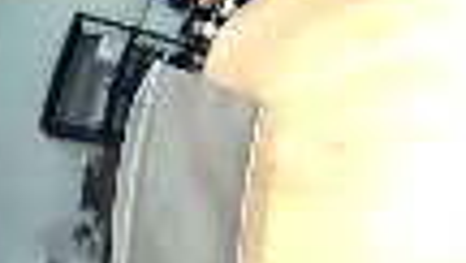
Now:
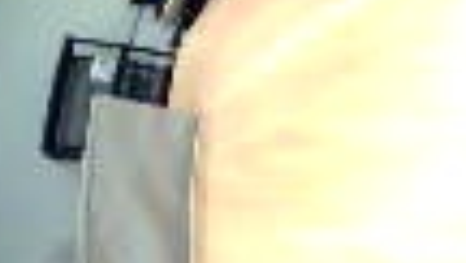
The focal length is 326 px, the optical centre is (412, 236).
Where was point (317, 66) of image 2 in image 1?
[450, 73]
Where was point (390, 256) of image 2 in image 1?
out of view
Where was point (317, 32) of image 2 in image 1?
[447, 42]
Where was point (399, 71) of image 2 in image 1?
out of view
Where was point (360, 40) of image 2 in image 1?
out of view
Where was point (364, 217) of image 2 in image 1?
out of view
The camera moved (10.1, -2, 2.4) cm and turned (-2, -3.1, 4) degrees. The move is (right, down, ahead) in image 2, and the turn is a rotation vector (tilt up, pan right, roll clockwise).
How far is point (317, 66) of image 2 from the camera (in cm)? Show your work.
Match in image 1: (450, 73)
Lens distortion: too large to triangulate
Estimated depth ≈ 21.1 cm
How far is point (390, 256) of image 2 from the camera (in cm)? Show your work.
Match in image 1: out of view, so can't triangulate
Estimated depth ≈ 16.7 cm
